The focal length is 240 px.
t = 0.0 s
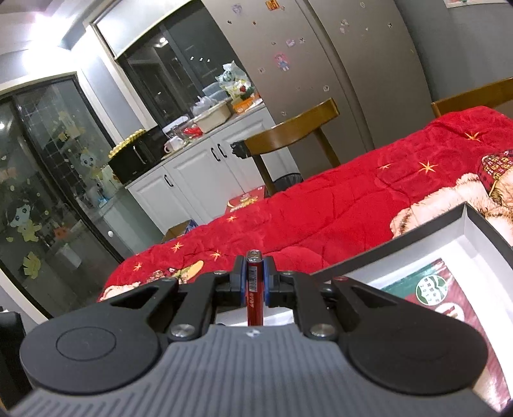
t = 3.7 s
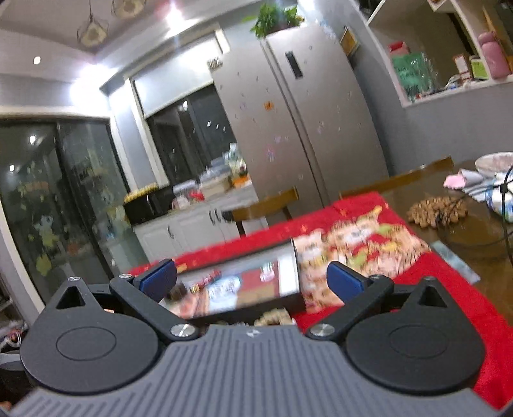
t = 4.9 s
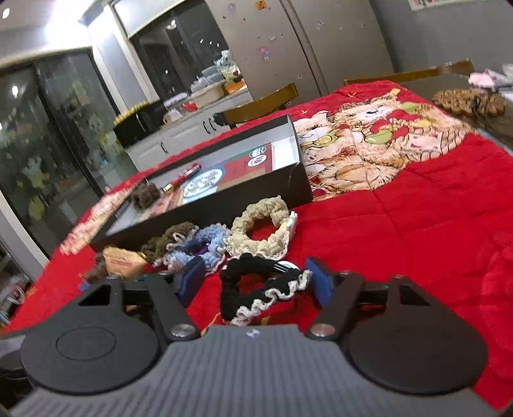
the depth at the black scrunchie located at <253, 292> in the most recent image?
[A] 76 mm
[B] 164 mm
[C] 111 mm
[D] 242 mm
C
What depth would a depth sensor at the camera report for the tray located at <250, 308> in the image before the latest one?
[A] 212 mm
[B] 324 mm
B
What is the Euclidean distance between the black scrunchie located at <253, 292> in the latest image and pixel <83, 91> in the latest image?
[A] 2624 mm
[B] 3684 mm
A
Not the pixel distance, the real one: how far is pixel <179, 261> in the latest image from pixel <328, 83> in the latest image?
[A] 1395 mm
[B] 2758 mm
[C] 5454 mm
A
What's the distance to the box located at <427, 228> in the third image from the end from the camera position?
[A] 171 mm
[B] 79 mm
A
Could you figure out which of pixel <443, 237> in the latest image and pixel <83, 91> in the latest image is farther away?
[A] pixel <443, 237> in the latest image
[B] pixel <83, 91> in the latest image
B
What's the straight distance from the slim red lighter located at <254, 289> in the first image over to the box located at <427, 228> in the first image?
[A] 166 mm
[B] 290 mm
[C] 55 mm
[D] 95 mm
A
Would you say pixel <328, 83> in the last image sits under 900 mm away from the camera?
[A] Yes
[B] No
B
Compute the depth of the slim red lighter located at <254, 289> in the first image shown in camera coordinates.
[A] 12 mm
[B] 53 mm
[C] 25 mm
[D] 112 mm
D
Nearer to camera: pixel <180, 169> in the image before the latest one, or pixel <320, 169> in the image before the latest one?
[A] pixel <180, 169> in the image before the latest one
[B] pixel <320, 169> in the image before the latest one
B
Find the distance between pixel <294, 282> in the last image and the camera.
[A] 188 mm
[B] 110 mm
B
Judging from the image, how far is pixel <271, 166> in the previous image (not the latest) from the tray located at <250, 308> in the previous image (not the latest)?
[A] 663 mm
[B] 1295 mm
B
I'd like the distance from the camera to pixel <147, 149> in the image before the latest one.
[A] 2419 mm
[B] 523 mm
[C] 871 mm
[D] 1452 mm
A
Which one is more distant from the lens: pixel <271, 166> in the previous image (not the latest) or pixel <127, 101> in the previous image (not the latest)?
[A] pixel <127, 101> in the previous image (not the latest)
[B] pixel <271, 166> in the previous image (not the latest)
A
